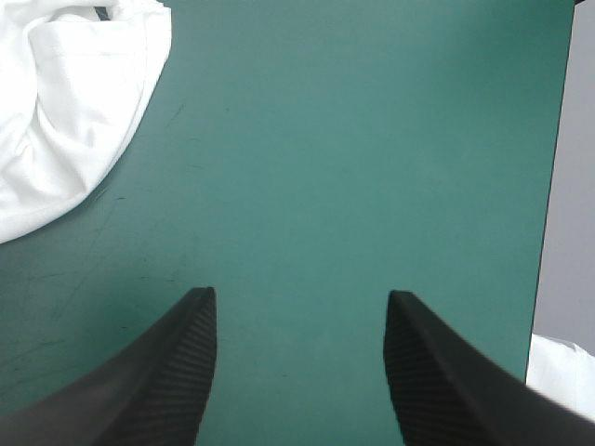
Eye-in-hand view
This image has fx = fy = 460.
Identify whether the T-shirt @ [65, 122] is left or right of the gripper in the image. Left
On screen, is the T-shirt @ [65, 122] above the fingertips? Yes
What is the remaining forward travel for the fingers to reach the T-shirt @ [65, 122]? Roughly 8.7 inches
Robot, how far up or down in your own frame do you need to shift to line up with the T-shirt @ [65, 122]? Up 0.4 inches
